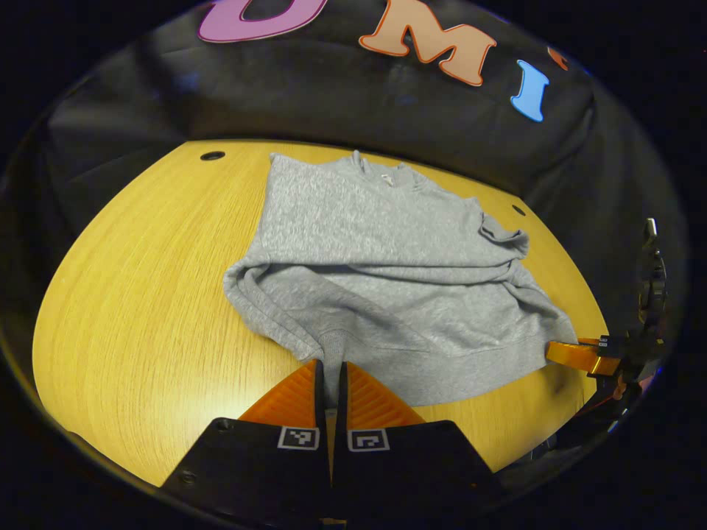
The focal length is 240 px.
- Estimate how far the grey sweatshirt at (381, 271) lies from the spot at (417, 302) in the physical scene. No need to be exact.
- 5 cm
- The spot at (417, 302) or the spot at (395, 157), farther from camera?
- The spot at (395, 157)
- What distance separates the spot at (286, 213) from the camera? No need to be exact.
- 23 cm
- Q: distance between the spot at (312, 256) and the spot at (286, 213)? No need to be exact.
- 6 cm
